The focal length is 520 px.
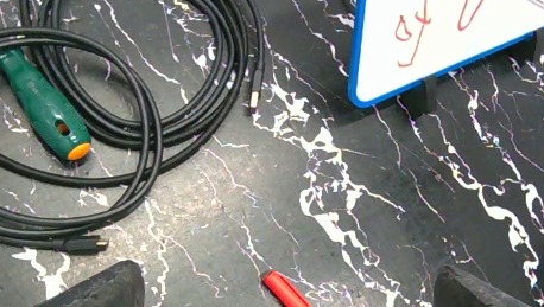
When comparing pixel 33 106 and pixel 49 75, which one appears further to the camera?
pixel 49 75

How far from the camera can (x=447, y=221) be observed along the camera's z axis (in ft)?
1.396

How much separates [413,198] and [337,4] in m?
0.183

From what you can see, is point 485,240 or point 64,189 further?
point 485,240

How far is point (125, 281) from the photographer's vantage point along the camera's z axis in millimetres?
133

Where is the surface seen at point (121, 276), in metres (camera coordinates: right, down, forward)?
(-0.039, 0.032, 0.131)

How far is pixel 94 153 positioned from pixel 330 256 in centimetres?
18.5

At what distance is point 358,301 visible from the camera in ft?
1.238

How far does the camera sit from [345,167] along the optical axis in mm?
412

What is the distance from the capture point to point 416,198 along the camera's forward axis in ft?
1.388

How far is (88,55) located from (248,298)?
20.7 cm

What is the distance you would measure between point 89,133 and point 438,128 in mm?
289

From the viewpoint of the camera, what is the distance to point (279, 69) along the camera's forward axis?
16.66 inches

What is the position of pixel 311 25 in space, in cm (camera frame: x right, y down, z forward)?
(3.4, -10.7, 44.8)

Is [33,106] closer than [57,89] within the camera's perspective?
Yes

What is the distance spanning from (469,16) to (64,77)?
0.311m

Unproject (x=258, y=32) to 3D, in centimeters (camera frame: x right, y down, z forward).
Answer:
(-1.0, -9.5, 42.1)

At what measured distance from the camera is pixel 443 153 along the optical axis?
0.447 meters

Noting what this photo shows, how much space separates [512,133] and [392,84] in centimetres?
15.2

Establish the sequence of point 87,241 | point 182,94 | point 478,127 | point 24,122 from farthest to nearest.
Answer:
point 478,127 > point 182,94 > point 24,122 > point 87,241

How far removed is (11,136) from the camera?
344 millimetres

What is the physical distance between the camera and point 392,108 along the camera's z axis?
445 mm

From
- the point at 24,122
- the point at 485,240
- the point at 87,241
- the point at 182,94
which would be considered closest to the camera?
the point at 87,241
